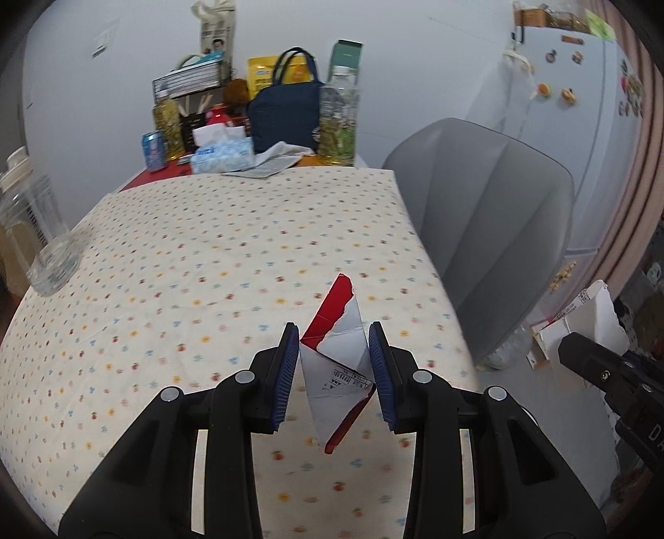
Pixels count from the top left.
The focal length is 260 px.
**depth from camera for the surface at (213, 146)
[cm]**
47.0 cm.

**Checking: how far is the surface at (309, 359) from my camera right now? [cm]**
11.8 cm.

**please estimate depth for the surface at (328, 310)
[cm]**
12.2 cm.

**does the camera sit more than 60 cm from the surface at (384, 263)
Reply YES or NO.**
NO.

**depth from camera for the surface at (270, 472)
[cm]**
12.6 cm.

